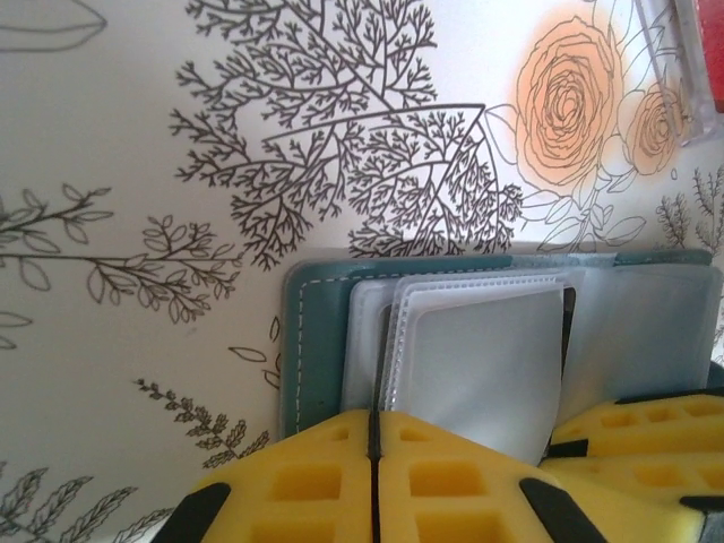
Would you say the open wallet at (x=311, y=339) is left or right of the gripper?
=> left
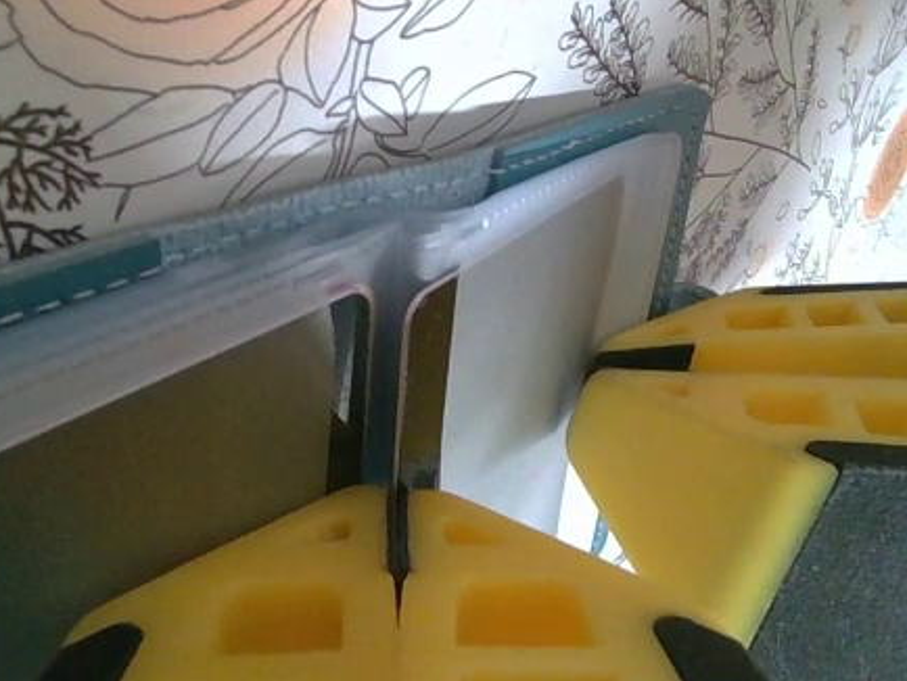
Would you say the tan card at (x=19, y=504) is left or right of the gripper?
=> left
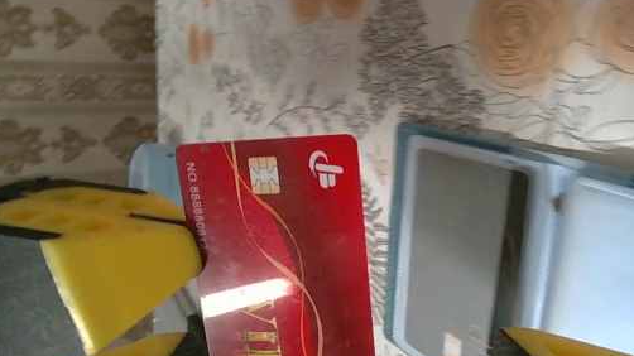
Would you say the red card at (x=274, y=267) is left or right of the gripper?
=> left
